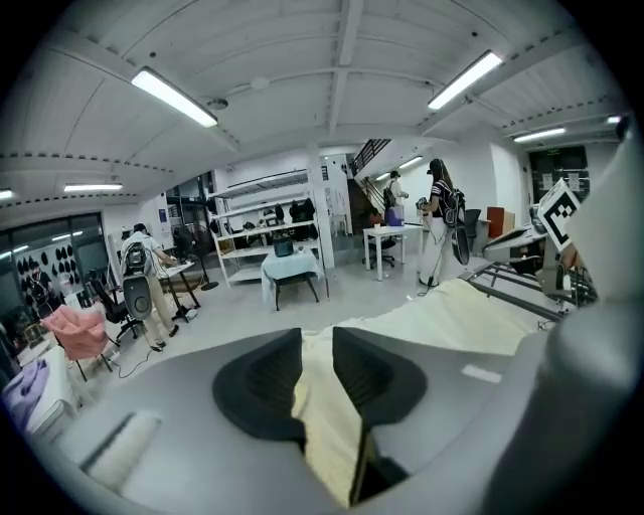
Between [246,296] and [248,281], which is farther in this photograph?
[248,281]

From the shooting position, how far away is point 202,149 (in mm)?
2233

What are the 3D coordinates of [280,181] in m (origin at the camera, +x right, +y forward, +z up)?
(-0.684, 2.586, 1.321)

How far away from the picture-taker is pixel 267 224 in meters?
2.699

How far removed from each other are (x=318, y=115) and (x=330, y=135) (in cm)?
51.8

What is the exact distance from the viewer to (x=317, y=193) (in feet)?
9.437

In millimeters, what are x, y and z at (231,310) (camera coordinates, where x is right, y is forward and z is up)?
(-1247, 1962, -832)

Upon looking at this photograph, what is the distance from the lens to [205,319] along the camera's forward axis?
175.0 centimetres

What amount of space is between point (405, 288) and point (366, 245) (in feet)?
3.253

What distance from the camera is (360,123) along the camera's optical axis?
2.427 m

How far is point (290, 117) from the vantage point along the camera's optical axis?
2.046 m

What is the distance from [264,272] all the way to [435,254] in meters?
2.166

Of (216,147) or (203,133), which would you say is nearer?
(203,133)

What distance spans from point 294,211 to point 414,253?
278.1cm

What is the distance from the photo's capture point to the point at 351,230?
16.472ft

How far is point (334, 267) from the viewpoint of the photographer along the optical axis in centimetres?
313.5

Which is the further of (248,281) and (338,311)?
(248,281)
